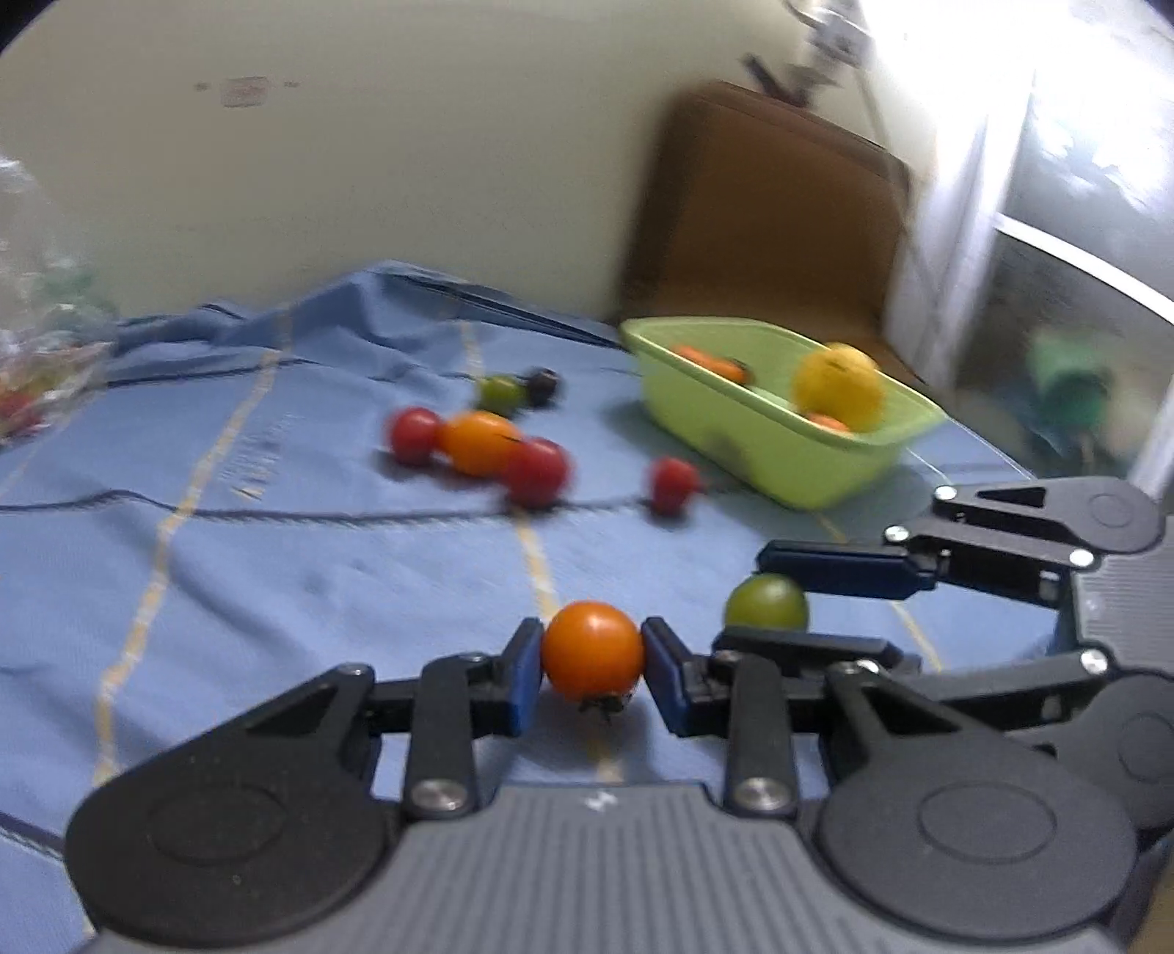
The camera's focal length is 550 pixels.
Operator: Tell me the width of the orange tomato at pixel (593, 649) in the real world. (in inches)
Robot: 1.1
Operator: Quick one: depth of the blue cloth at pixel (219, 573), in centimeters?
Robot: 16.3
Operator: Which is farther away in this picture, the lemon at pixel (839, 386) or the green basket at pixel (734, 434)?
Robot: lemon
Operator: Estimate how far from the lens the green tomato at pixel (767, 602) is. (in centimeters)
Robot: 14.7
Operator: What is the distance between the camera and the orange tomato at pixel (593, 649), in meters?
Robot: 0.134
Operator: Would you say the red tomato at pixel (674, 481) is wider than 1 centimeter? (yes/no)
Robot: yes
